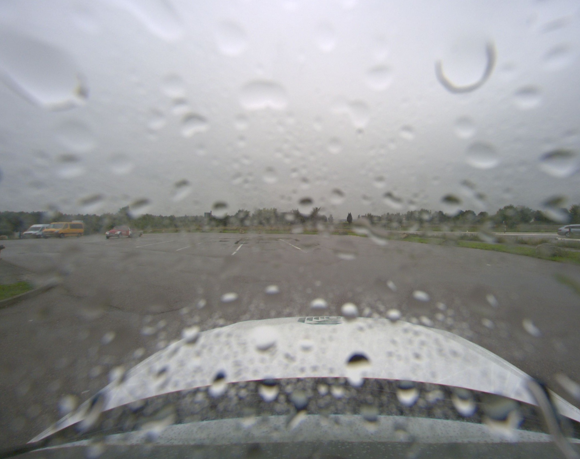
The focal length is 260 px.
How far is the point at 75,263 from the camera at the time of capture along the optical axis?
37.8 feet

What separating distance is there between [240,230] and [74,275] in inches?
1471

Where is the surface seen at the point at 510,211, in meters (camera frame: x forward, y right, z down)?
(43.61, 39.73, -3.07)

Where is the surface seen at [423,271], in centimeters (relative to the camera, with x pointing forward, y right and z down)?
(748, 396, 122)

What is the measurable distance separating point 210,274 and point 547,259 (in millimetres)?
11300

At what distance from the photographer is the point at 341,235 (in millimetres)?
31645

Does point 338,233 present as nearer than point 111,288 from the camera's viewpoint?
No

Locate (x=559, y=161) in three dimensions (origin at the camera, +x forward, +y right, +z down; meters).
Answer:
(8.08, 9.25, -2.28)

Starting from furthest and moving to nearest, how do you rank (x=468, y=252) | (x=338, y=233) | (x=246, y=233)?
(x=246, y=233) → (x=338, y=233) → (x=468, y=252)

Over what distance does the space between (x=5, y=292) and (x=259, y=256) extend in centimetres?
782

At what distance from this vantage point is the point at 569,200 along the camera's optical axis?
26.6 ft

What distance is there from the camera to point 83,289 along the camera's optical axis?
694 centimetres

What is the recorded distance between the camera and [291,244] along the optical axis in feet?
64.5

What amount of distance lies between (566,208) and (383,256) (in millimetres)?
6423

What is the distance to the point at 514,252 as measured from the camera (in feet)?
33.6

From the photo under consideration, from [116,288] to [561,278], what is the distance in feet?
35.5

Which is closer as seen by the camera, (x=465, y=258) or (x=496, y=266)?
(x=496, y=266)

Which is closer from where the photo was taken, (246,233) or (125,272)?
(125,272)

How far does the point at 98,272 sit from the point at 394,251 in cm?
1171

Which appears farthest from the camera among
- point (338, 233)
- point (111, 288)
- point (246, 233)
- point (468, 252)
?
point (246, 233)

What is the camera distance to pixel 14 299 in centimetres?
582

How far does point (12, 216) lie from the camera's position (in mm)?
54230

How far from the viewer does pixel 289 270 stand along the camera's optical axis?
842 centimetres
